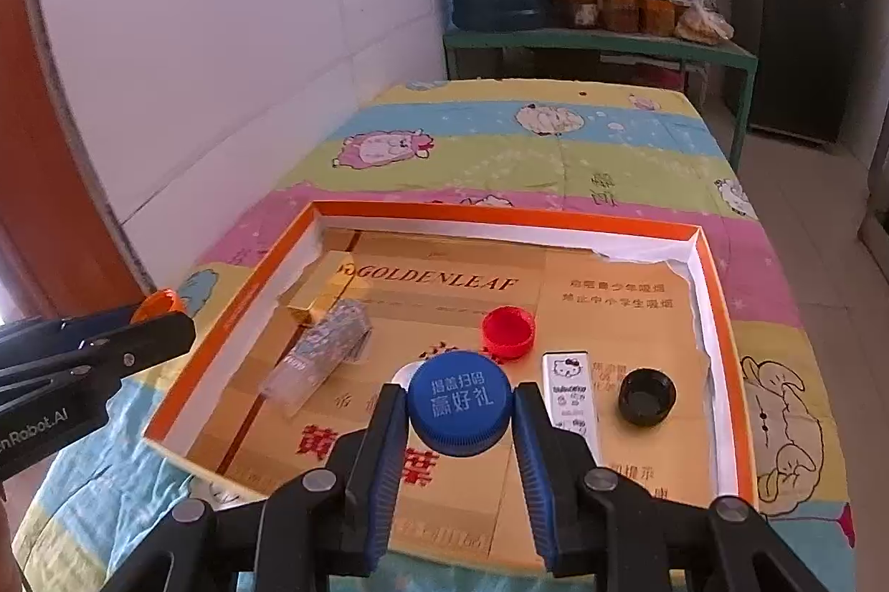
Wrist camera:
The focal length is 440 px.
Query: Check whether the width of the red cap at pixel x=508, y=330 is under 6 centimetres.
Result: yes
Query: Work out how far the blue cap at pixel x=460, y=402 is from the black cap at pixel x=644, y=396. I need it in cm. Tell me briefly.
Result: About 13.9 centimetres, straight-line.
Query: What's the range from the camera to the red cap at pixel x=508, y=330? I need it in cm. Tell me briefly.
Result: Maybe 25.3 centimetres.
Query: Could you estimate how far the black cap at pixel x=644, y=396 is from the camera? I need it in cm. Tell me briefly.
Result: Around 21.1 centimetres.
